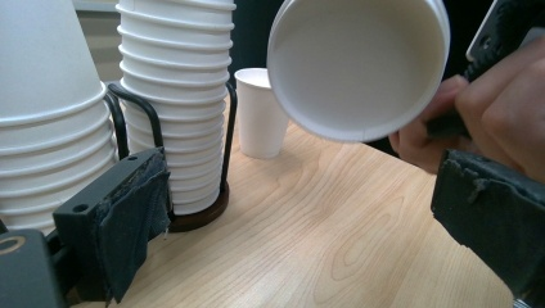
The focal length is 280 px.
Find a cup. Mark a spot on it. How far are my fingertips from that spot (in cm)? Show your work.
Where the fingertips would meet: at (296, 172), depth ≈ 11.4 cm
Cup: at (261, 116), depth ≈ 35.8 cm
Forward = object depth - fingertip depth = 35.8 - 11.4 = 24.4 cm
Right of the fingertips ≈ -2.3 cm
Down from the fingertips ≈ -5.6 cm
Straight-line distance = sqrt(forward^2 + right^2 + down^2) = sqrt(24.4^2 + (-2.3)^2 + (-5.6)^2) = 25.1 cm
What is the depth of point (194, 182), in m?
0.257
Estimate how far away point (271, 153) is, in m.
0.400
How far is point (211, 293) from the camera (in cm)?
21.8
